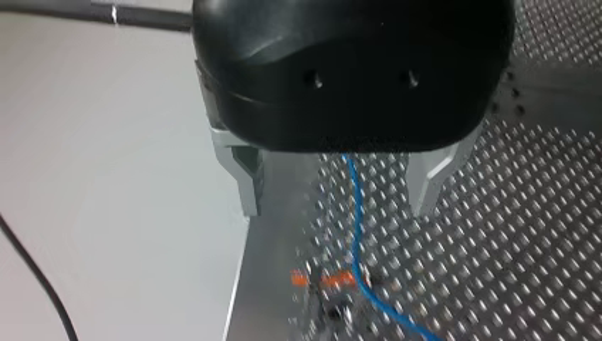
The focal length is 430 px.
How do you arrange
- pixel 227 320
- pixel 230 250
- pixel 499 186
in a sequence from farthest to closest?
pixel 499 186 > pixel 230 250 > pixel 227 320

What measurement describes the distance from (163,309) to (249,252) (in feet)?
0.270

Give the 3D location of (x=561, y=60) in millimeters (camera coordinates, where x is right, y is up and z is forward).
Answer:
(338, 164, 573)

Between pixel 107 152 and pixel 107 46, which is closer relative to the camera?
pixel 107 152

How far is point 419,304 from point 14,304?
1.098ft

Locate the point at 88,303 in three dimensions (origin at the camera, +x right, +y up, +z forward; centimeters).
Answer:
(-17.9, -9.8, 35.7)

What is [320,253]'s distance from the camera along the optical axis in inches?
14.92

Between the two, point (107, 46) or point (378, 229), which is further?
point (107, 46)

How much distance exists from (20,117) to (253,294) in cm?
35.6

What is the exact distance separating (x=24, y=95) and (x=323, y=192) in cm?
38.1

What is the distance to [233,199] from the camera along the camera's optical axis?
0.423 metres

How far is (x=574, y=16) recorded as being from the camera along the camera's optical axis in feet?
2.103

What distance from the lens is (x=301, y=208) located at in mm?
407

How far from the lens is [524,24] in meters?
0.618

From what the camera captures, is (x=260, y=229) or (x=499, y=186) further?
(x=499, y=186)

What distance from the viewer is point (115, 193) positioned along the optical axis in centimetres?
42.4

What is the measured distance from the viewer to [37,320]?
0.350m

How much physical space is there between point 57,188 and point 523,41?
601 millimetres

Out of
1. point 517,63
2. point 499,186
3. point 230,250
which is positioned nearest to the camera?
point 230,250

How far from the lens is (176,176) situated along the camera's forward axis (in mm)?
440

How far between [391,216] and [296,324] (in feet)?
0.446

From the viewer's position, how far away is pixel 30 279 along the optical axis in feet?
1.216

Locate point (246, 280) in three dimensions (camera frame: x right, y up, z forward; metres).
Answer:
(-0.050, -0.081, 0.361)
